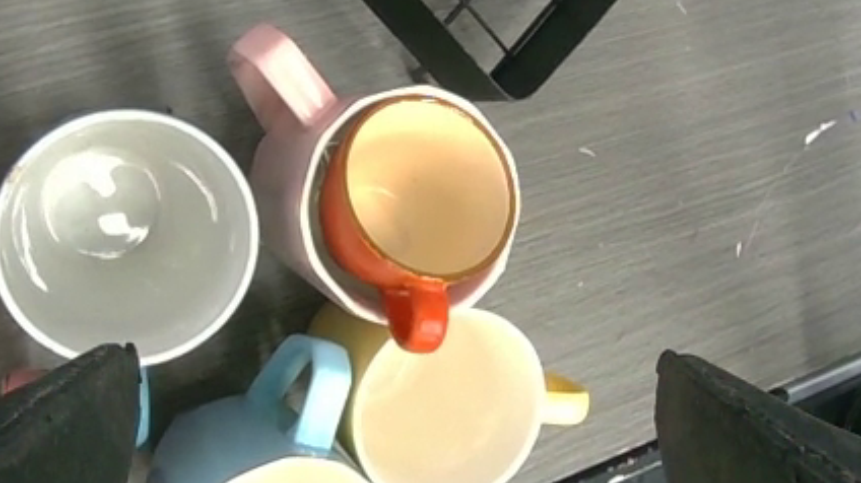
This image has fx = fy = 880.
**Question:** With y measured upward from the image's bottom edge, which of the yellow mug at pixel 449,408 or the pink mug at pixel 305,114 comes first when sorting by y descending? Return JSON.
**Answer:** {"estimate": "the pink mug"}

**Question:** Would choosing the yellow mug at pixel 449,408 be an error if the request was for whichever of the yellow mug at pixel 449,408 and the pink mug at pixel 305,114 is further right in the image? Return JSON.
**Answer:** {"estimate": "no"}

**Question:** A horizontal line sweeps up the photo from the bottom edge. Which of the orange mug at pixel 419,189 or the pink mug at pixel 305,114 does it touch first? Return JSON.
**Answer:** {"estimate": "the orange mug"}

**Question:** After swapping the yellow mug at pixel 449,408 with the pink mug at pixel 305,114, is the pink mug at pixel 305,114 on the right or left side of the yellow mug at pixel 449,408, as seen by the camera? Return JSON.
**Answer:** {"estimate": "right"}

